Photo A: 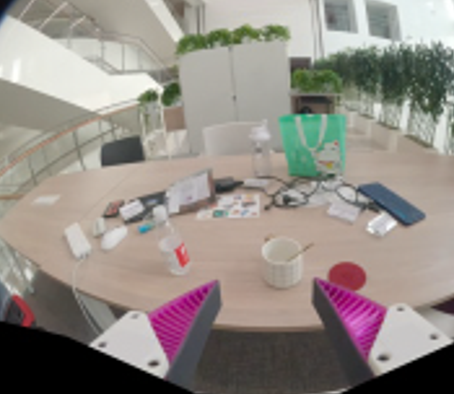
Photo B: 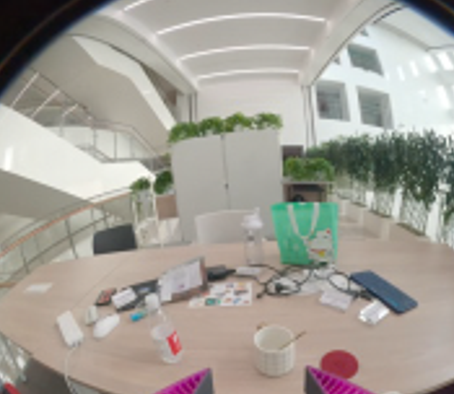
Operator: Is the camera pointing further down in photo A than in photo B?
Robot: yes
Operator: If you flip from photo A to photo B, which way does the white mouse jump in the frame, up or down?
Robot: down
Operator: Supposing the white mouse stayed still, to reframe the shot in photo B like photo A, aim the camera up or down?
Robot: down
